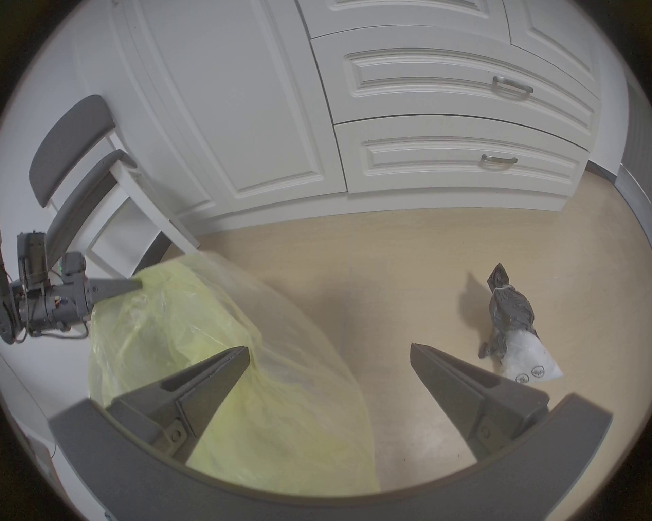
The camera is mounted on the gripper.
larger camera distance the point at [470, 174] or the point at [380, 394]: the point at [470, 174]
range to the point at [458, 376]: 5 cm
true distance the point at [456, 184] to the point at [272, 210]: 55 cm
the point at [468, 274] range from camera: 32 cm
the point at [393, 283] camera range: 36 cm
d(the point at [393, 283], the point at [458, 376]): 33 cm
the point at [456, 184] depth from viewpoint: 37 cm
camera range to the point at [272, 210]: 56 cm
